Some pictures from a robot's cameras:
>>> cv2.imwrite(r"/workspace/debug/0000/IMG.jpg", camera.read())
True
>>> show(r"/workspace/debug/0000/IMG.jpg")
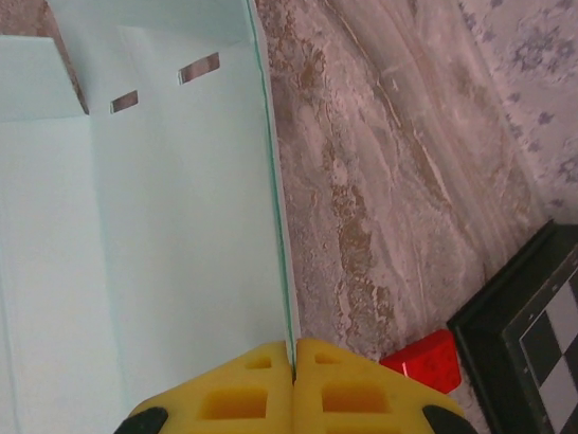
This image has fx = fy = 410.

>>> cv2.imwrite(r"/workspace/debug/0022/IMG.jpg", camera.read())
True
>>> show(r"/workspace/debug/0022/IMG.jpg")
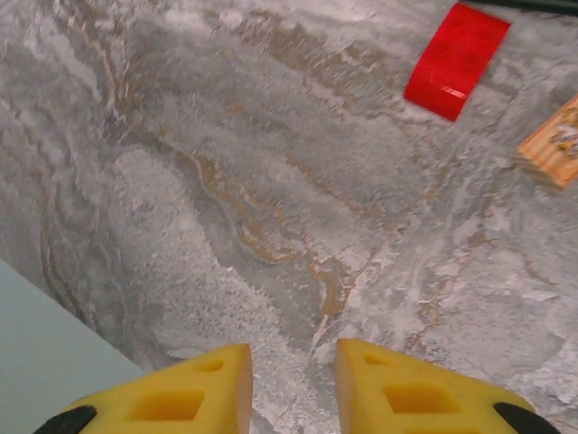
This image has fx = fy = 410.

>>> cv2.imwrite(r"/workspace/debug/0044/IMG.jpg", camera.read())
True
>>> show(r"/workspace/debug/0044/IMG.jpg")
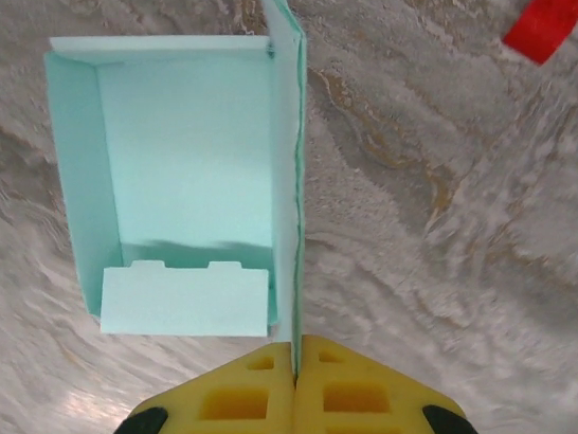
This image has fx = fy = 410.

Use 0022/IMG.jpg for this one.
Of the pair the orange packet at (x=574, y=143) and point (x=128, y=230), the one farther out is point (x=128, y=230).
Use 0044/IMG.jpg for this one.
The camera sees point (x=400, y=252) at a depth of 27.5 centimetres.
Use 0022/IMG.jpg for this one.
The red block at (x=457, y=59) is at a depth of 21.0 centimetres.
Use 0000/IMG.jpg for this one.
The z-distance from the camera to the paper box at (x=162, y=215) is 14.8 centimetres.
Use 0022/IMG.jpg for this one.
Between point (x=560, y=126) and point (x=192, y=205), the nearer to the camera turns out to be point (x=560, y=126).
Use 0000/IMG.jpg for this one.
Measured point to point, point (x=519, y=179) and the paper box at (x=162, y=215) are 34.1 centimetres apart.
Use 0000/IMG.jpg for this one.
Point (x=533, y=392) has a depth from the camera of 28.5 centimetres.
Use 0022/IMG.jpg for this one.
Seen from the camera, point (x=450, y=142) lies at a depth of 22.3 centimetres.
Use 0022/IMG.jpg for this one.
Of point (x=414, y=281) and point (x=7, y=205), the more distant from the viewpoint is point (x=7, y=205).
